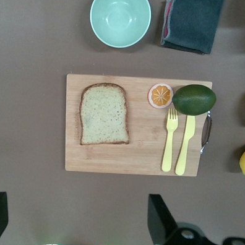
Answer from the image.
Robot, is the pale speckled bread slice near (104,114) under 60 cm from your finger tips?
Yes
